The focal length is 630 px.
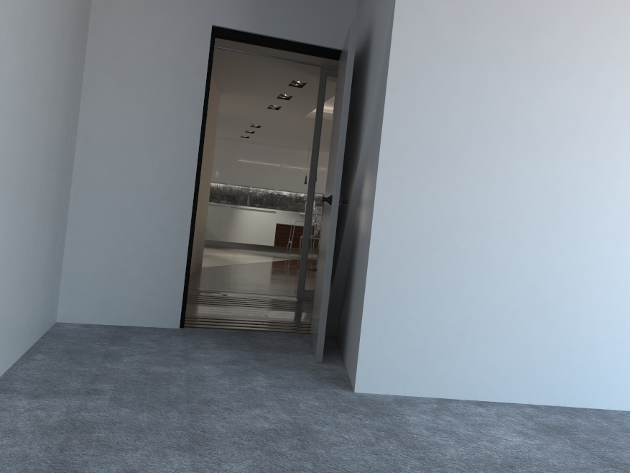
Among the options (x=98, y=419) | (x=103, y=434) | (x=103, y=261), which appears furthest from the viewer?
(x=103, y=261)

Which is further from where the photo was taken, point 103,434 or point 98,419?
point 98,419

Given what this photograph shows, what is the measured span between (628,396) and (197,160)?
305 cm

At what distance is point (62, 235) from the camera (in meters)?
4.14

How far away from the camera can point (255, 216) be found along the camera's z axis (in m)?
14.8

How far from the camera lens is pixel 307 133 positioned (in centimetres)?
1221

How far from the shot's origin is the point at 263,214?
14.9 meters

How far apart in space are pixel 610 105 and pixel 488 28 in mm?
764

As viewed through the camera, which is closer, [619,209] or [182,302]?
[619,209]

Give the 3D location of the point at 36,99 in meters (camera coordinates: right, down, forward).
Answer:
(-1.27, -0.63, 3.02)

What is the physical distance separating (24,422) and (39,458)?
0.36 metres

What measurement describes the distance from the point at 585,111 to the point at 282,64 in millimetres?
4334

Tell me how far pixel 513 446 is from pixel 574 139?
161 cm

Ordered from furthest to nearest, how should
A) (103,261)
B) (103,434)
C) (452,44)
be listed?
(103,261) > (452,44) > (103,434)

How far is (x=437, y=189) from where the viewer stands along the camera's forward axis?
315cm

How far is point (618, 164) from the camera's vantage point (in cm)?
320

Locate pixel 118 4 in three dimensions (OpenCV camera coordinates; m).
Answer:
(-1.28, -1.53, 4.26)

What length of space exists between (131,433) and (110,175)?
7.68ft

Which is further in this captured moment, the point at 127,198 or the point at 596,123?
the point at 127,198

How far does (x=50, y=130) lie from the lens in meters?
3.40

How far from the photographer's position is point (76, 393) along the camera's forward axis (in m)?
2.77

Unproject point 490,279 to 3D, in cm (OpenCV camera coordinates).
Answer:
(90, 22, 318)

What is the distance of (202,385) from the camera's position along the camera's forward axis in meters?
3.06
